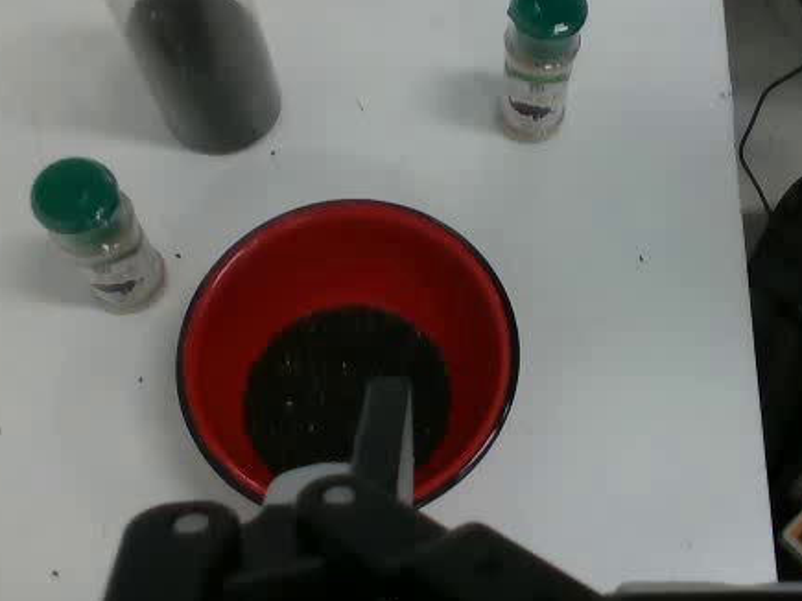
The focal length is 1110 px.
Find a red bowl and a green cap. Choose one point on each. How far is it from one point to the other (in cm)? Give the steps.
Red bowl: pixel (329, 255), depth: about 55.1 cm
Green cap: pixel (74, 190), depth: about 48.7 cm
Gap in the image plane: about 10.5 cm
Depth gap = 55.1 - 48.7 = 6.4 cm
Total distance = sqrt(gap in the image plane^2 + depth gap^2) = sqrt(10.5^2 + 6.4^2) = 12.3 cm
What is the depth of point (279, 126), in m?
0.617
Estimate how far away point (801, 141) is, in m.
1.231
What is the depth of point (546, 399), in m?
0.562
